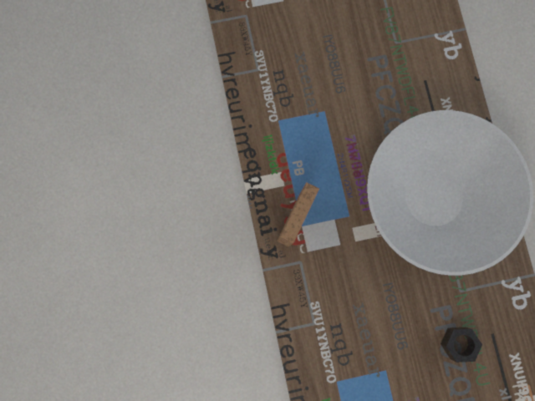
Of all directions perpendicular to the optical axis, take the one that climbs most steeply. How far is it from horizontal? 8°
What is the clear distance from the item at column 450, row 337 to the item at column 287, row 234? 149 millimetres
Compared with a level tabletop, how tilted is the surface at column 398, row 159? 43°
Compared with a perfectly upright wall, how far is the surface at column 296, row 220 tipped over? 90°
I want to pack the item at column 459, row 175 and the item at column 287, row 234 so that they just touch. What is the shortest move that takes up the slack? 40 millimetres
